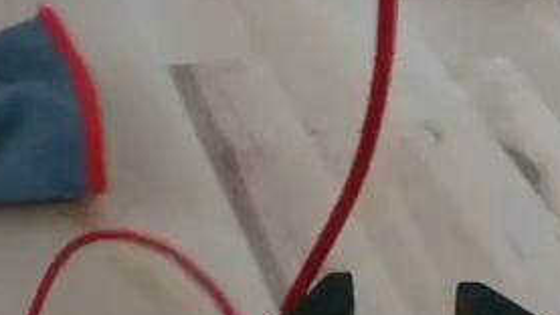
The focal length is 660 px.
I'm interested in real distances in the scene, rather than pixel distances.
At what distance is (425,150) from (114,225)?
131mm

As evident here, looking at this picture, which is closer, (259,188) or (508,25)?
(259,188)

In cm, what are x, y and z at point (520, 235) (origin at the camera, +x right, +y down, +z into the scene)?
(9.7, 3.1, 25.4)

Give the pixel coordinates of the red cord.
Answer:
(381, 67)

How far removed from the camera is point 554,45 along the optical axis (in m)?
0.353

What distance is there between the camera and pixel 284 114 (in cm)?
26.9

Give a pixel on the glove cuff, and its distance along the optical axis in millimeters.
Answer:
[21, 130], 214 millimeters

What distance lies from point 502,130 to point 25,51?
200mm

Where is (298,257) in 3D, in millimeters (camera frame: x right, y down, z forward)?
(7, 35, 226)

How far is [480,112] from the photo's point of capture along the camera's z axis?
0.299m

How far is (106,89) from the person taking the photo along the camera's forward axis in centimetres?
25.8

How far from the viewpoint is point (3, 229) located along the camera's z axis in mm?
210

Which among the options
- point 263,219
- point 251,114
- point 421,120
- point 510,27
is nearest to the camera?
point 263,219

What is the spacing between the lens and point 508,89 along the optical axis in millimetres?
316

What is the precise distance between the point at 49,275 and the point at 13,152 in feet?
0.131

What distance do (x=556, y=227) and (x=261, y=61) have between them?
0.473 ft

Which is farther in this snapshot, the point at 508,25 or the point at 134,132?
the point at 508,25

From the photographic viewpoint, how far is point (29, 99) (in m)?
0.219

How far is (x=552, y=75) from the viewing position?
33.3cm
